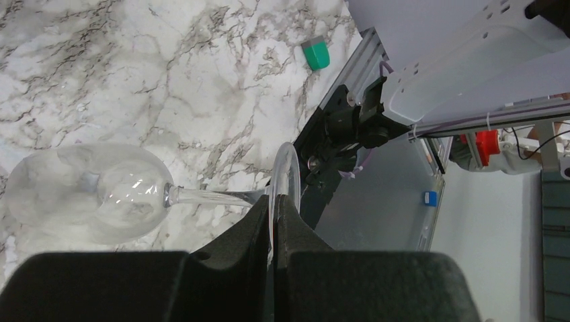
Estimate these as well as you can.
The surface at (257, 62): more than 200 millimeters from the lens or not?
yes
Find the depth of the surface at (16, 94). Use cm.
approximately 23.2 centimeters
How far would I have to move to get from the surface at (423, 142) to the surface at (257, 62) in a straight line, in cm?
approximately 63.6 centimeters
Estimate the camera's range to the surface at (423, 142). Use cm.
approximately 86.2 centimeters
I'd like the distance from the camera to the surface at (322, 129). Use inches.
approximately 19.9 inches
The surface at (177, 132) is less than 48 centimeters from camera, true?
yes
